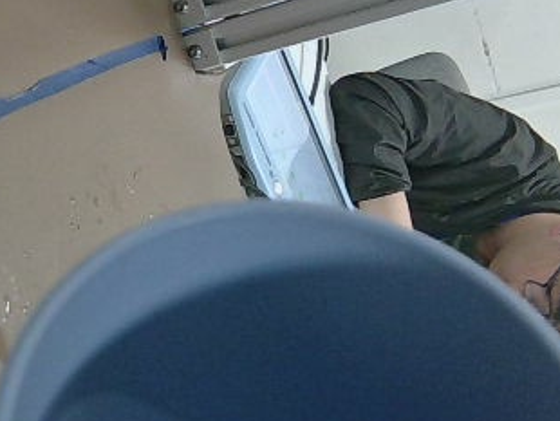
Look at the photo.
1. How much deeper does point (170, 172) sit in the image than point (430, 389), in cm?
37.2
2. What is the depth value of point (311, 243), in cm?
15.8
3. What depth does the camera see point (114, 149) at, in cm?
47.6
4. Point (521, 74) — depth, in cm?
246.0
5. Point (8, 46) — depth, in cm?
39.6
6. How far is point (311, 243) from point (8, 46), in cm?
28.9
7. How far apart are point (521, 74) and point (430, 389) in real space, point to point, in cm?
242.6
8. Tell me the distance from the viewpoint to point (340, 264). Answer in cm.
16.0
